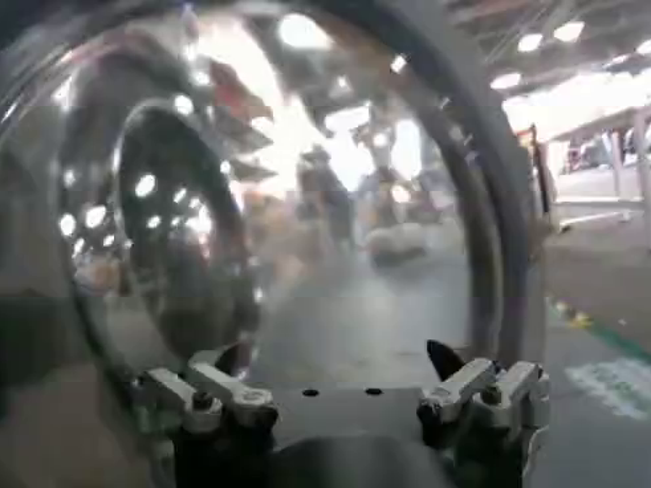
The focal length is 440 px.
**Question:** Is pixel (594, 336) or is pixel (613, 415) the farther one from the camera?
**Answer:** Looks like pixel (594, 336).

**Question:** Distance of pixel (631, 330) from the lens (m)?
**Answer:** About 1.44 m.

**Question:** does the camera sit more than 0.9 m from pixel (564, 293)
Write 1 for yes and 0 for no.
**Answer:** 1

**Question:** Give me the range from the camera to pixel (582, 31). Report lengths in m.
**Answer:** Close to 7.32 m.

